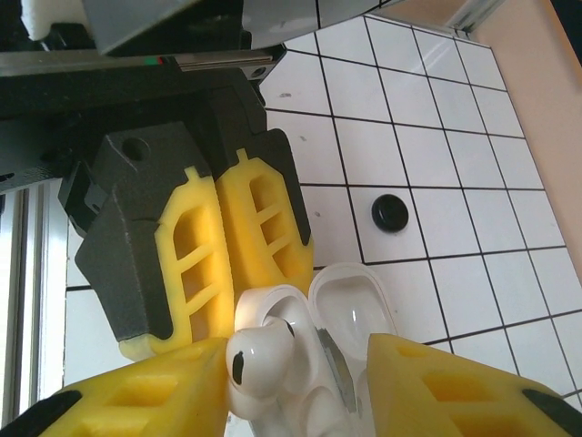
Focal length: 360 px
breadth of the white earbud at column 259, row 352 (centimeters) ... 1.4
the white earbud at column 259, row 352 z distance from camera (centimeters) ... 8.1
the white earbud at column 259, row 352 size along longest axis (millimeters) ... 20
